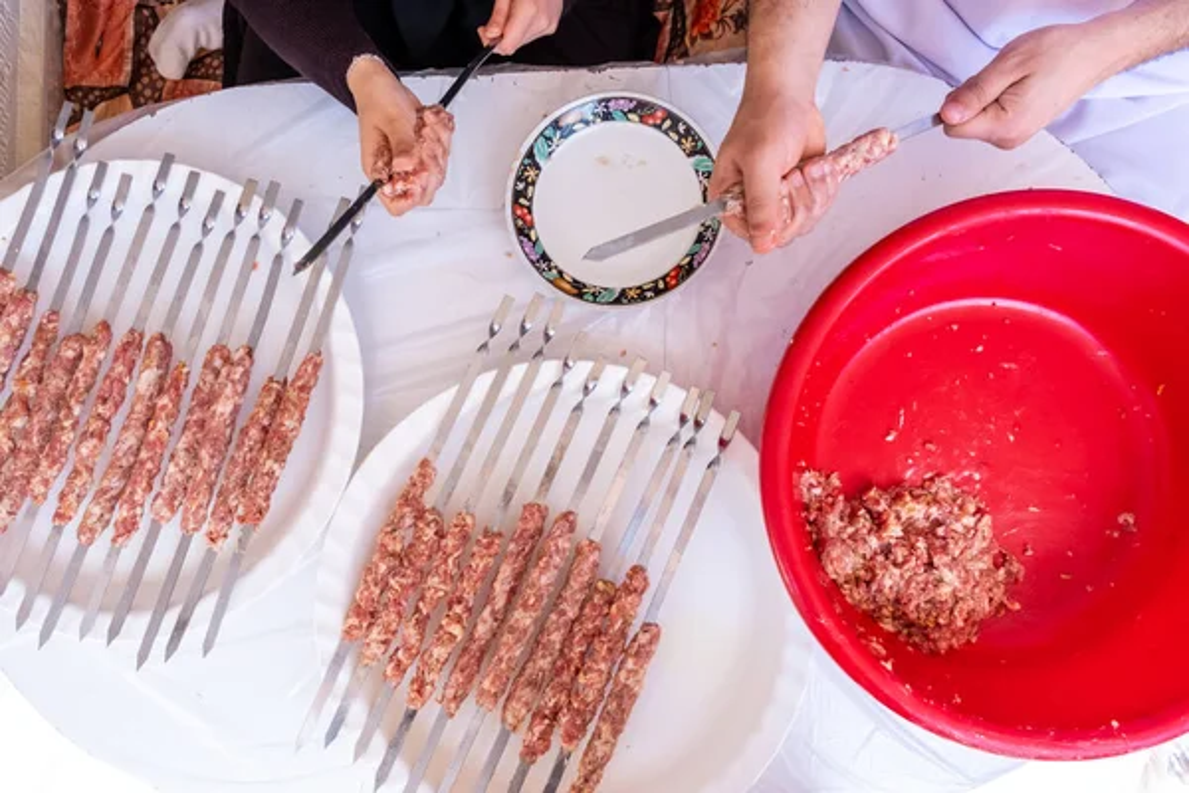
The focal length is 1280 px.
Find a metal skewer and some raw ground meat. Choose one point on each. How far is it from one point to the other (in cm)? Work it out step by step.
Metal skewer: pixel (165, 330), depth ≈ 115.4 cm
Raw ground meat: pixel (912, 558), depth ≈ 108.3 cm
Difference across the image ≈ 68.5 cm
Depth difference = 115.4 − 108.3 = 7.1 cm
Straight-line distance = √(difference across the image² + depth difference²) = √(68.5² + 7.1²) = 68.9 cm
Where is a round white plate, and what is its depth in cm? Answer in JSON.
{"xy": [611, 197], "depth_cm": 114.3}
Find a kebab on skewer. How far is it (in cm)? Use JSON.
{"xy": [209, 431], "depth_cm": 112.4}
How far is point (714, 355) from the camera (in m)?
1.150
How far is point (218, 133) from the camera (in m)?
1.178
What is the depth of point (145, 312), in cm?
115.1
